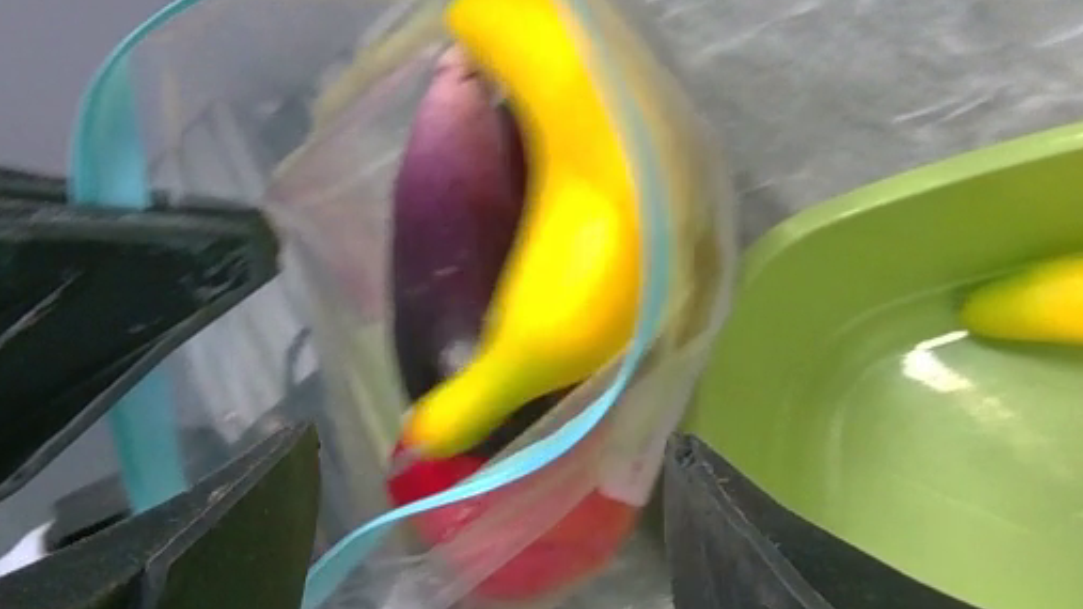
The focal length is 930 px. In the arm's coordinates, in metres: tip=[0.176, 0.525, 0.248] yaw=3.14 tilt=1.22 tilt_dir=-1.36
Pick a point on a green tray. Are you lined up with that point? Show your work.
Green tray: pixel (925, 464)
Going straight down, the gripper lands at: (828, 540)
Offset right in the image ≈ 0.037 m
Offset up in the image ≈ 0.025 m
Image right, in the arm's axes = (cos(yaw), sin(yaw)) = (cos(3.14), sin(3.14)) = (-1.000, 0.002)
Image up, in the arm's axes = (-sin(yaw), cos(yaw)) = (-0.002, -1.000)
Move = offset right × image right + offset up × image up = 0.037 × (-1.000, 0.002) + 0.025 × (-0.002, -1.000) = (-0.037, -0.025) m
Target = tip + move = (0.176, 0.525) + (-0.037, -0.025) = (0.139, 0.500) m
Length of the move = √((-0.037)² + (-0.025)²) = 0.045 m
Lined up (within 0.02 m)? 0.045 ≥ 0.02, so no
